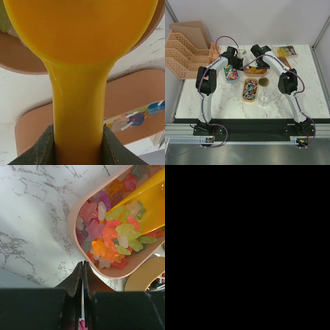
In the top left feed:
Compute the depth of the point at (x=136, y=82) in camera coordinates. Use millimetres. 255 mm
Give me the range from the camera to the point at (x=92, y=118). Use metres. 0.109 m
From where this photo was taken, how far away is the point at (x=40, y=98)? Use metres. 0.260 m
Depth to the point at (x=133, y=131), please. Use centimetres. 32.8 cm
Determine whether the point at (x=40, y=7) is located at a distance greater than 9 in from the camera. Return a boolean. False
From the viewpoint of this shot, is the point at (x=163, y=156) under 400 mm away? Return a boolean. False
